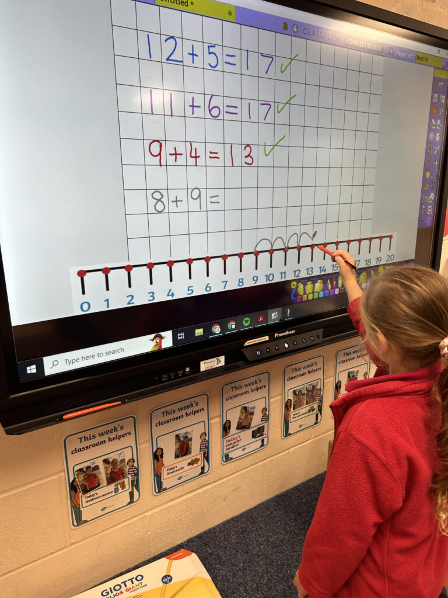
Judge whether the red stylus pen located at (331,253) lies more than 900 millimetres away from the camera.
yes
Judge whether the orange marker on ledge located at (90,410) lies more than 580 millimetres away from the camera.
yes
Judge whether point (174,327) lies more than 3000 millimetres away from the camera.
no
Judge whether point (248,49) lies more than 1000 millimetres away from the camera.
yes
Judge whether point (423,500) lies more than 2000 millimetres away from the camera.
no
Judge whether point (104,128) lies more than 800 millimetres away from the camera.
yes
